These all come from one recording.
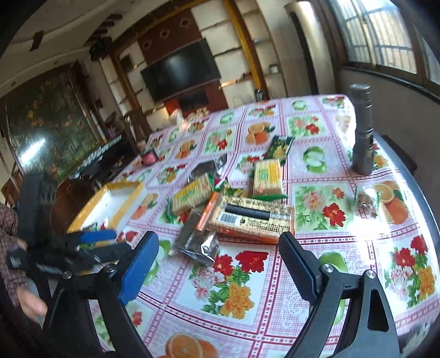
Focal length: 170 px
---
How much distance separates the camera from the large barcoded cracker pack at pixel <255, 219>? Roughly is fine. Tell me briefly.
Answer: About 0.21 metres.
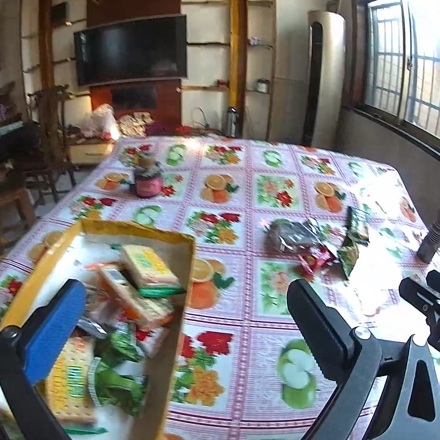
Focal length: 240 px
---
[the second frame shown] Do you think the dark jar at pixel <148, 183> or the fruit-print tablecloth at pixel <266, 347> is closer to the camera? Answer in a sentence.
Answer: The fruit-print tablecloth is the nearer one.
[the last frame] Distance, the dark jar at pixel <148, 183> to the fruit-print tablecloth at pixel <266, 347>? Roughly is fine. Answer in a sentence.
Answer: They're about 0.36 metres apart.
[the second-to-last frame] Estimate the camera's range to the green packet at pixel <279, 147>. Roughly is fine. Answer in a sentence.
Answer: Its depth is about 0.34 metres.
